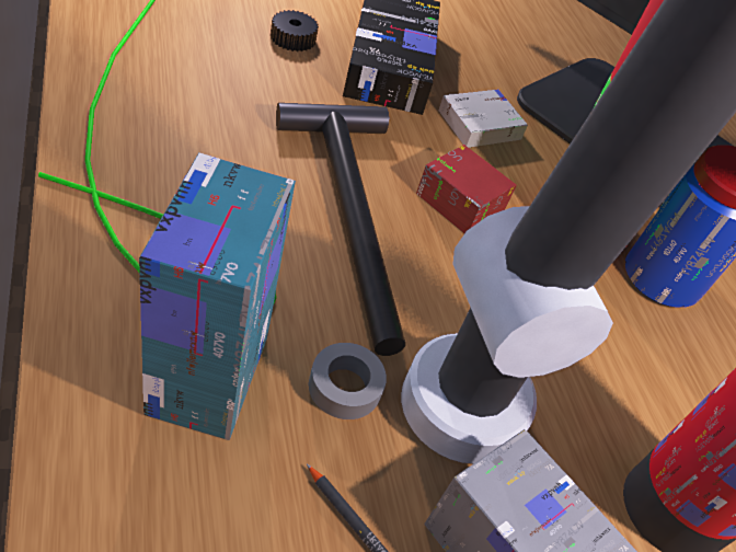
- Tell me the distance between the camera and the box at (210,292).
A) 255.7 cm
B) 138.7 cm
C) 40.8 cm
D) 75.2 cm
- C
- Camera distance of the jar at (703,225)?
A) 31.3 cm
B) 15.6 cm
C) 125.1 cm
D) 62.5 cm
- D
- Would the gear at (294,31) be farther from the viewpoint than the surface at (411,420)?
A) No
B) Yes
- B
